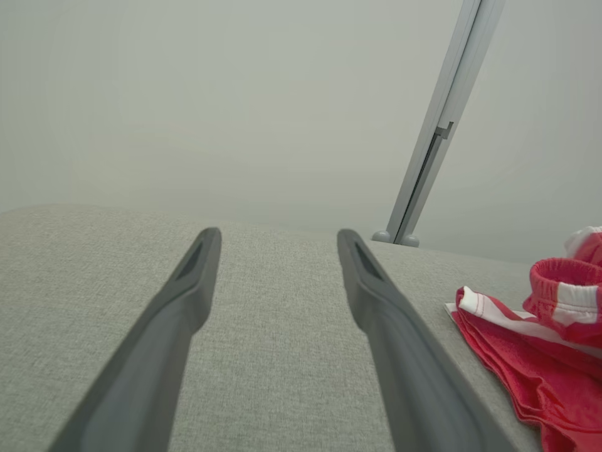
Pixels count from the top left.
depth of the spot at pixel x=491, y=107
Report lengths in cm.

60.0 cm

If you measured straight from the spot at pixel x=359, y=209 to the spot at pixel x=491, y=107 with a ruler, what would you get in cm?

32.7 cm

Depth estimate for the spot at pixel x=149, y=354, please. Report lengths in cm.

6.2 cm

Distance of the spot at pixel x=58, y=184 from the lens in cm?

68.7 cm

